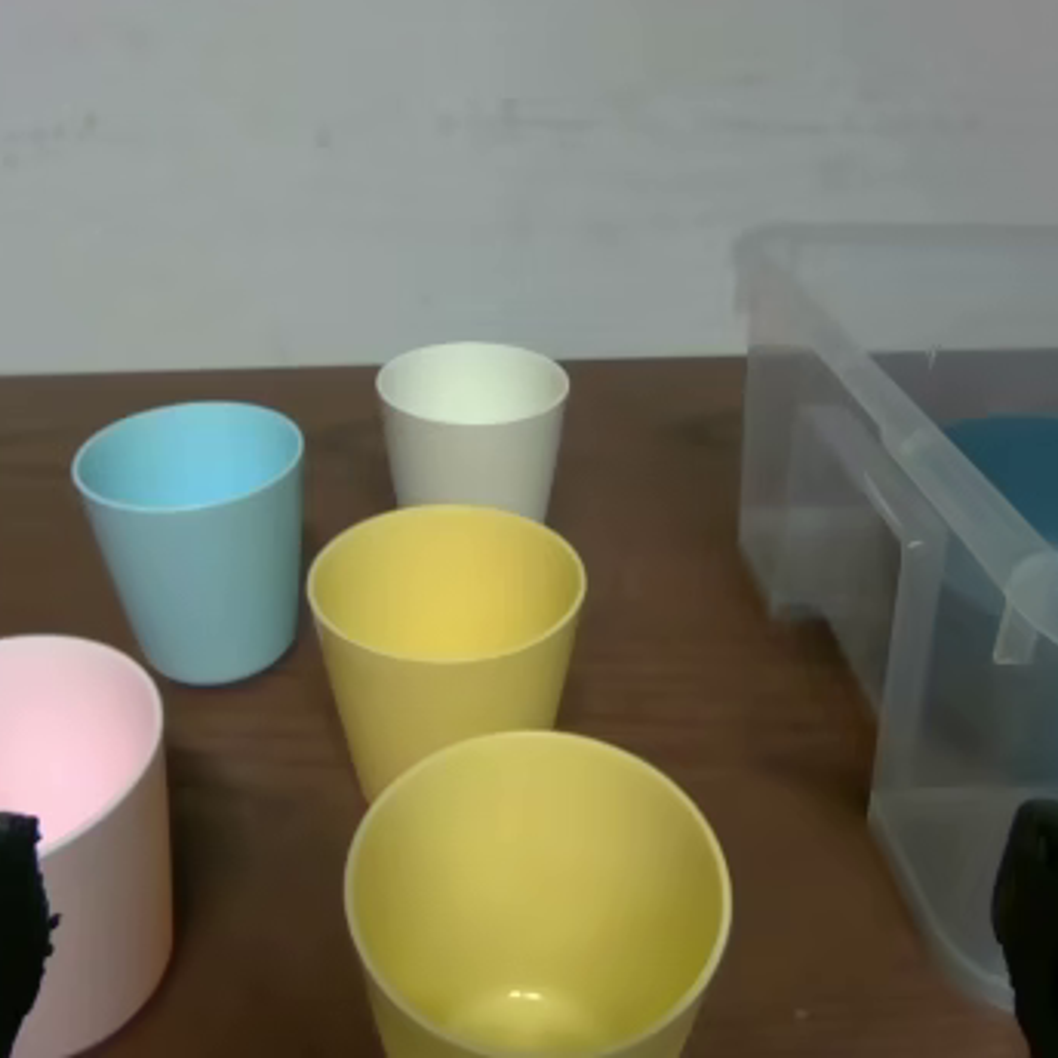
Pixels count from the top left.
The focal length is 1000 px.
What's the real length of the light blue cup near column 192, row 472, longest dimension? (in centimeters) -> 10.0cm
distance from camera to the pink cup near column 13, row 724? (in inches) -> 10.2in
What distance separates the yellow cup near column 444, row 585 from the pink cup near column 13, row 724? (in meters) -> 0.128m
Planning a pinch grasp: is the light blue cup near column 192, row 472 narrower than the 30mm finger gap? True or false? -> False
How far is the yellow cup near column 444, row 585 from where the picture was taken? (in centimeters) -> 31.8cm
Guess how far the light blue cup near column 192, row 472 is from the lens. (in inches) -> 14.3in
